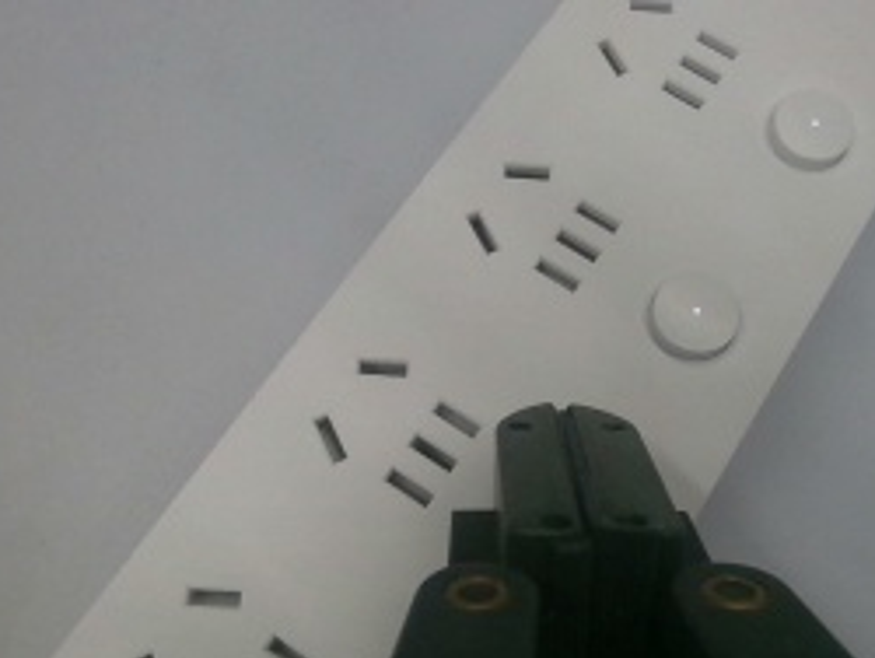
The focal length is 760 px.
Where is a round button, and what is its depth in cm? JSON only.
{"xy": [810, 127], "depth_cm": 13.2}
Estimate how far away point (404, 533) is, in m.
0.113
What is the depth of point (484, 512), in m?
0.093
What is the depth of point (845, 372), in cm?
15.6
